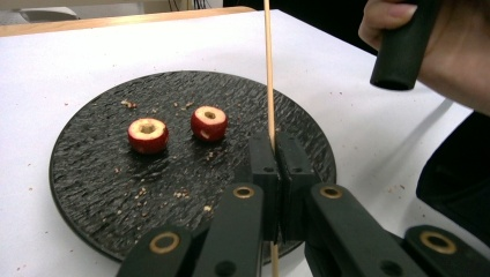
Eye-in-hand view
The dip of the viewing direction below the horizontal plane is 42 degrees.
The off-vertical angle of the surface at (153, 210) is 78 degrees.
